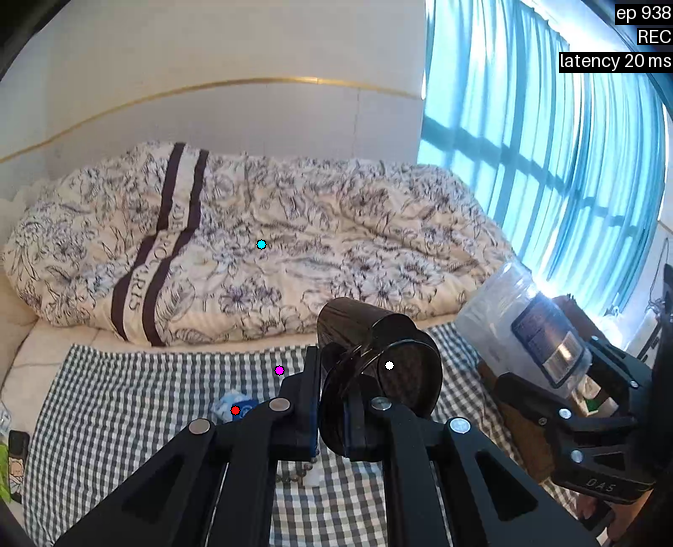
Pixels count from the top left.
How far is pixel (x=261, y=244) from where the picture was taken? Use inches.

25.2 inches

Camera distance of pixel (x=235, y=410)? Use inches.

12.9 inches

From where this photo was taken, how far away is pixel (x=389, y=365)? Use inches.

3.9 inches

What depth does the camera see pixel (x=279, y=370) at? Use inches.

16.5 inches

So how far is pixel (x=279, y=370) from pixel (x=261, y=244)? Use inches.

13.6 inches

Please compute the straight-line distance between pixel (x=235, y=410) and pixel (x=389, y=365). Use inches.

12.2 inches

